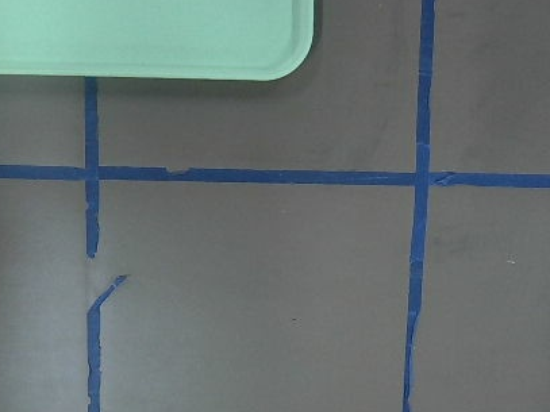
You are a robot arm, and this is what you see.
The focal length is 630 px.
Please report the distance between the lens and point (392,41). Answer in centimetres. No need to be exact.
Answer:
About 46cm from the camera.
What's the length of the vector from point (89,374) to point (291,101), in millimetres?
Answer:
Roughly 254mm.
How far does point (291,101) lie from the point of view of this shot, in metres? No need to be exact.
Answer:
Point (291,101) sits about 0.46m away.
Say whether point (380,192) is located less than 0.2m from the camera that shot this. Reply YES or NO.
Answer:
NO.
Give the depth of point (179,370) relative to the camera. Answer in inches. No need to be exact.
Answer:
Close to 19in.
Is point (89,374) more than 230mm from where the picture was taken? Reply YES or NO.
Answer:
YES.
